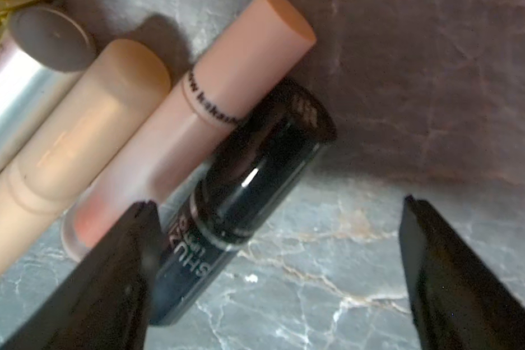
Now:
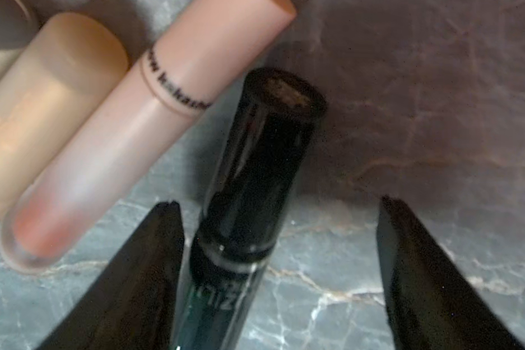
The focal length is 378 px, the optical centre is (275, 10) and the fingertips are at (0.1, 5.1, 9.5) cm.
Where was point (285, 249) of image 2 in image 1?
[308, 254]
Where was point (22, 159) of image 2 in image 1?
[82, 164]
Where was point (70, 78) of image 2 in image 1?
[123, 96]
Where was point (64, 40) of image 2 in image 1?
[118, 63]
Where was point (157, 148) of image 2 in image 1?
[195, 158]
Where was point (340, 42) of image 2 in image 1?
[358, 65]
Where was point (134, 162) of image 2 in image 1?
[175, 169]
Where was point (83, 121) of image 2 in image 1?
[133, 133]
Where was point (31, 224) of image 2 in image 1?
[89, 221]
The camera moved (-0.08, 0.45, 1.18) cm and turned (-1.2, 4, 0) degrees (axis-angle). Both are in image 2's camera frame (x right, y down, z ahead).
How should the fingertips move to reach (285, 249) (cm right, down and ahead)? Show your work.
Same point in image 1: (308, 254)
Lens distortion: small
Corrected for the turn = (308, 254) rotated by (1.2, -4, 0) degrees = (281, 242)
Parallax in y = 242 − 249 = -7 px, too small to triangulate
Depth ≈ 11.1 cm
Right of the camera ≈ 0.3 cm
Down from the camera ≈ 6.6 cm
From the fingertips = (right, down, depth) − fingertips = (0.3, 6.6, 11.1) − (0.1, 5.1, 9.5) = (0.2, 1.5, 1.6) cm
If I closed now, would that point be between the fingertips? no
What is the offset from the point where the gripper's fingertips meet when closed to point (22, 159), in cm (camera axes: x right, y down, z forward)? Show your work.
Same point in image 1: (82, 164)
Lens distortion: small
Corrected for the turn = (82, 164) rotated by (1.2, -4, 0) degrees = (49, 161)
Parallax in x = 49 − 22 = 27 px
Pixels from centre = 49 − 275 = -226 px
Depth = (focal length × move right − pixels from centre × move ahead) ÷ parallax = (378 × (-0.08) − (-226) × 1.18) ÷ 27 = (-30.24 − (-266.68)) ÷ 27 = 236.44 ÷ 27 = 8.8 cm
Right of the camera ≈ -5.9 cm
Down from the camera ≈ 3.2 cm
From the fingertips = (right, down, depth) − fingertips = (-5.9, 3.2, 8.8) − (0.1, 5.1, 9.5) = (-6.0, -1.9, -0.7) cm
If I closed now, would that point be between the fingertips? no
